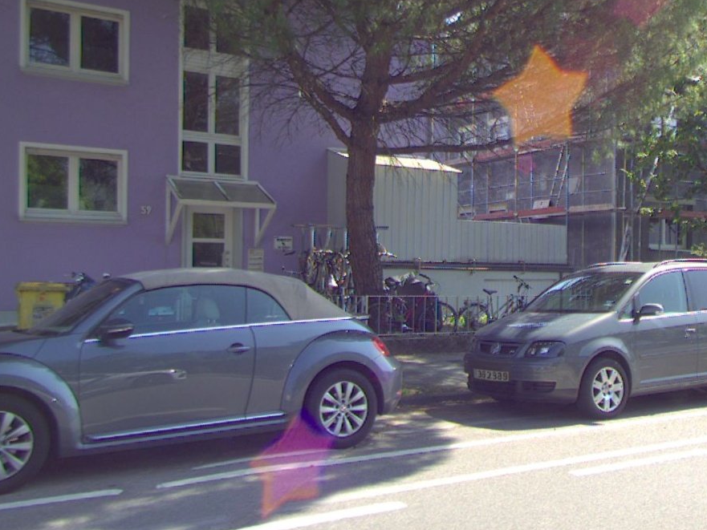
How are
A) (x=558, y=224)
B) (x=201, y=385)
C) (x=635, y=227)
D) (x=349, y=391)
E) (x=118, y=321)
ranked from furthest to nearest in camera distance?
(x=635, y=227), (x=558, y=224), (x=349, y=391), (x=201, y=385), (x=118, y=321)

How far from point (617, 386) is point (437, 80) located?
18.1ft

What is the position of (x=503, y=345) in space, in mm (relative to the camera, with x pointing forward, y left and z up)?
(8067, -1562, -806)

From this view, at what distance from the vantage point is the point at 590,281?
999 cm

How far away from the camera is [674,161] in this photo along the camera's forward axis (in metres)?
19.9

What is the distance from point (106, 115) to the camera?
16439mm

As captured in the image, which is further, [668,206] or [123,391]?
[668,206]

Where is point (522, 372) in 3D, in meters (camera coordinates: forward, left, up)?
(7.89, -1.73, -1.05)

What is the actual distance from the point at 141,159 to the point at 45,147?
1.76 m

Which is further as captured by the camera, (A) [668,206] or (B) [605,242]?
(B) [605,242]

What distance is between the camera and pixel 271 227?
18.0m

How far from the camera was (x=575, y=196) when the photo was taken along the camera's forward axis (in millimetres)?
23769

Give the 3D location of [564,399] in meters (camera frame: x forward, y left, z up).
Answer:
(8.67, -2.38, -1.46)

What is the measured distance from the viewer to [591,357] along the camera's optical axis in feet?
26.1

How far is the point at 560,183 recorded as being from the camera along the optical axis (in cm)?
2456

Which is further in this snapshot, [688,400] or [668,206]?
[668,206]

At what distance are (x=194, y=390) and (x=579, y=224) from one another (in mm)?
19227

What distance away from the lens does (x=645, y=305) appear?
8268 mm

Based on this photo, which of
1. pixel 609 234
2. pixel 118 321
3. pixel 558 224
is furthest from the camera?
pixel 609 234

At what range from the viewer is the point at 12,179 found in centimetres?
1571

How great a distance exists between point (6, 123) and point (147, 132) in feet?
8.22

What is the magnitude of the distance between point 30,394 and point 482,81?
7828 millimetres

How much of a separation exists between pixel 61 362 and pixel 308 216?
41.9ft
